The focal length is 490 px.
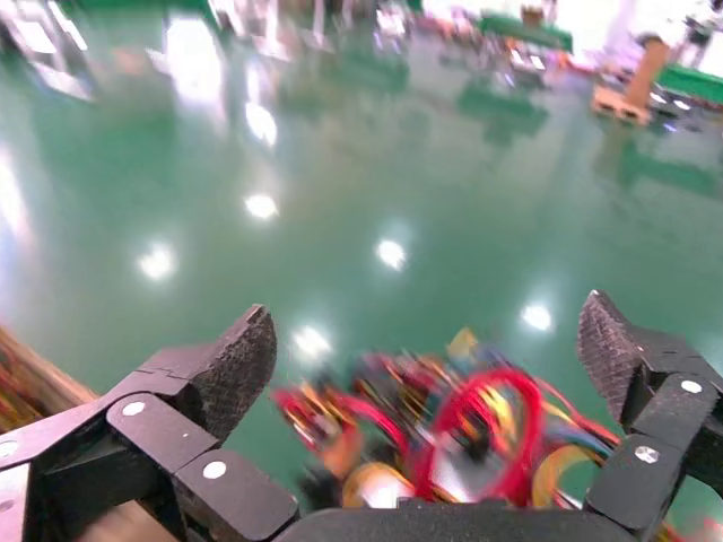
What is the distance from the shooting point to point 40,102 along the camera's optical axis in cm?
305.1

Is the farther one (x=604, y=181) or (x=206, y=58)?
(x=206, y=58)

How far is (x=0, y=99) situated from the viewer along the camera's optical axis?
2.986 meters

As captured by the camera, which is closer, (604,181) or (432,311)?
(432,311)

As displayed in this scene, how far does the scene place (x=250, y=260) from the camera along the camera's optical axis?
212.5 centimetres

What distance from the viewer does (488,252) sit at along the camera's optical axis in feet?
8.161

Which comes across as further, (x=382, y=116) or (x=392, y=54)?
(x=392, y=54)

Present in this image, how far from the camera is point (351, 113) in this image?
3.741 meters

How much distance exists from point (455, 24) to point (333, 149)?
4.663 m

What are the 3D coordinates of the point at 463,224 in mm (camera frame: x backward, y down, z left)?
(-2673, -256, -561)

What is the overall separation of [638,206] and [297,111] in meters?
2.456

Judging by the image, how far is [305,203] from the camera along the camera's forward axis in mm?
2572

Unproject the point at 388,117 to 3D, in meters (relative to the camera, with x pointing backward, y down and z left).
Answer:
(-3.784, -1.172, -0.208)

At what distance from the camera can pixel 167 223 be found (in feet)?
7.387

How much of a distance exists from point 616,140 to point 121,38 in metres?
4.342

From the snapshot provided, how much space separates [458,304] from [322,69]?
128.42 inches

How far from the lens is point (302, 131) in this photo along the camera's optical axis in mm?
3306
